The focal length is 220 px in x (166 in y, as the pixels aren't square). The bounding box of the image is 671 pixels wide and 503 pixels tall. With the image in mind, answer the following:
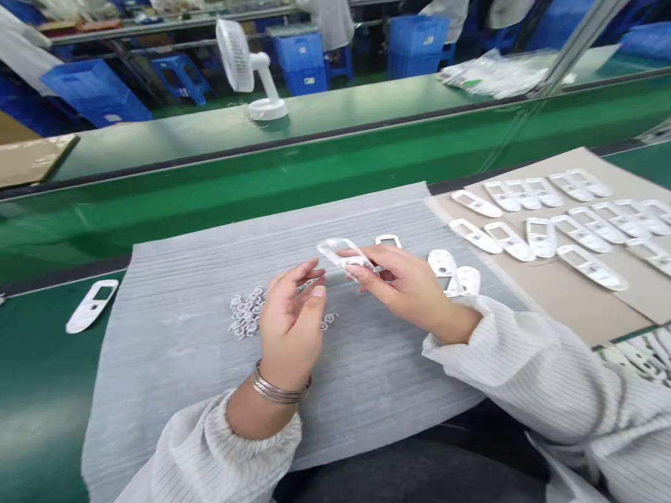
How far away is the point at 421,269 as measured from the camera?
7.53 inches

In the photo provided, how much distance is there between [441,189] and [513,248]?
18.7cm

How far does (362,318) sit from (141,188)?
63.1 cm

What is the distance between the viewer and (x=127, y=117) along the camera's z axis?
2.392 meters

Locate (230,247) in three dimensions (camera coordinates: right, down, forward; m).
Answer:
(-0.171, -0.009, 0.369)

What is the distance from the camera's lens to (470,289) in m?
0.291

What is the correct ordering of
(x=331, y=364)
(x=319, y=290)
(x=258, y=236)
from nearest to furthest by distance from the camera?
(x=319, y=290) < (x=331, y=364) < (x=258, y=236)

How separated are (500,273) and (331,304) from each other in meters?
0.248

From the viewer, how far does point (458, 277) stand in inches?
11.79

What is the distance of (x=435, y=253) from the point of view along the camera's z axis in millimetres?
327

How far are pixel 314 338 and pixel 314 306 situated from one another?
0.033 meters

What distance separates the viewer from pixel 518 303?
0.907 ft

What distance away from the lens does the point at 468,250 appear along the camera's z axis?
326 mm

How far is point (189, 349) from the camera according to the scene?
28.8cm

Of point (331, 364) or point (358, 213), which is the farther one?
point (358, 213)

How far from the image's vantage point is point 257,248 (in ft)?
1.198

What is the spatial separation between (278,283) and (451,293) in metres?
0.225

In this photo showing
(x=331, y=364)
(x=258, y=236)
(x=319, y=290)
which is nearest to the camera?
(x=319, y=290)

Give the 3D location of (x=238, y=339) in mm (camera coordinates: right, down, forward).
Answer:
(-123, 150, 290)

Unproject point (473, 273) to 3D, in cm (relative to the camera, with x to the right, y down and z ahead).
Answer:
(19.8, 4.3, 30.2)

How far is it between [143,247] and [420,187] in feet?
1.614
